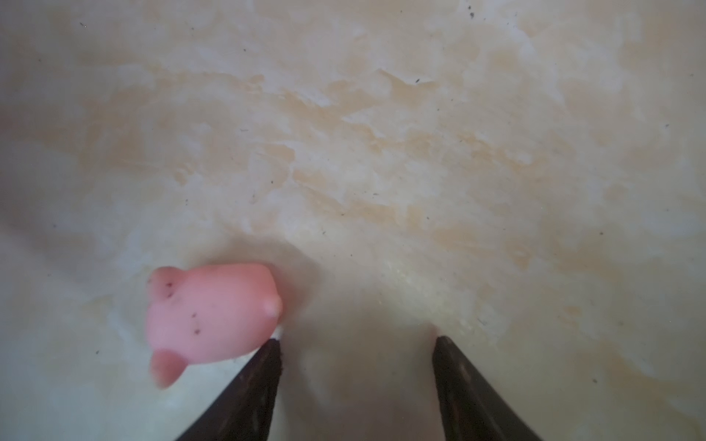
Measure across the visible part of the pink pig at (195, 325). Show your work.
Actual span ≈ 4.1 cm
Edge pixels: (145, 328), (277, 322)
Span in the image = √((277 - 145)² + (328 - 322)²) = 132 px
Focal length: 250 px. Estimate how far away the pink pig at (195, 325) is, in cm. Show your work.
Depth = focal length · actual span / span in the image = 250 · 4.1 / 132 = 7.8 cm
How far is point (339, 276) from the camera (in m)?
0.103
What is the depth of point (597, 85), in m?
0.113
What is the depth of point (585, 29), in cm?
11.7
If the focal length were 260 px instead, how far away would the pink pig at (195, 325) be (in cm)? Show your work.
Depth = focal length · actual span / span in the image = 260 · 4.1 / 132 = 8.1 cm
